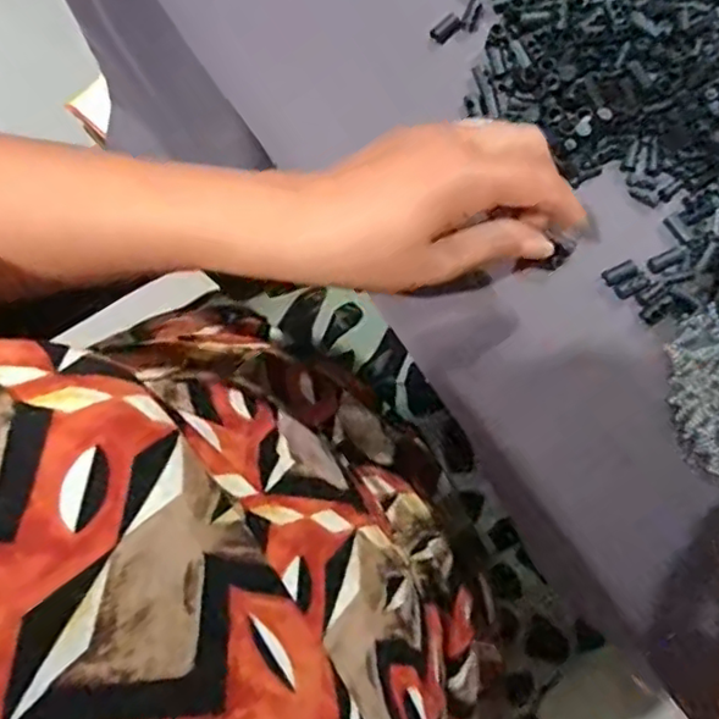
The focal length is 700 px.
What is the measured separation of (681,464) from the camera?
369mm

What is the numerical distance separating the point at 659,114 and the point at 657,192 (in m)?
0.04

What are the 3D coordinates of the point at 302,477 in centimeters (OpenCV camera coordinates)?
(-2.5, 5.1, 32.6)

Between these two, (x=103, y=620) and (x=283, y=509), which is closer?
(x=103, y=620)

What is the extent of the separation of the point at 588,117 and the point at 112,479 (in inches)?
12.06

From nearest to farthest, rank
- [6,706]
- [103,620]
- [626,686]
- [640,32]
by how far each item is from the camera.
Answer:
[6,706] → [103,620] → [640,32] → [626,686]

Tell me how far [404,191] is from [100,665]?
0.20 meters

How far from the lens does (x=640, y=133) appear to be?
38.1 cm

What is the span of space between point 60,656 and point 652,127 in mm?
369

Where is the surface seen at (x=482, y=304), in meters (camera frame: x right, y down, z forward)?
(0.067, -0.031, 0.371)

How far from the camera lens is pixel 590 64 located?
37.5 cm

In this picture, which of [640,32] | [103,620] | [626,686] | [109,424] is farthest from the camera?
[626,686]

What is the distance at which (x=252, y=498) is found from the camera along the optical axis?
0.30m

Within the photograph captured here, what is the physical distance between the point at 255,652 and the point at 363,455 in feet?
0.55

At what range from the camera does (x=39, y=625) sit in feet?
0.69

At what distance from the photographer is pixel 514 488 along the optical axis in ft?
1.28

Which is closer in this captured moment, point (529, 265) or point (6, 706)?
point (6, 706)

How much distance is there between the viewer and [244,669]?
0.24m

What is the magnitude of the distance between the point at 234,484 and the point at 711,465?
0.800 ft

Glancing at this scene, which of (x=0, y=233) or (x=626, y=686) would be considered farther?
(x=626, y=686)

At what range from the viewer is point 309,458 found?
33.8 cm

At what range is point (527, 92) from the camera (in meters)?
0.38

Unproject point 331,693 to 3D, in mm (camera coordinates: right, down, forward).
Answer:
(-8, 112, 257)
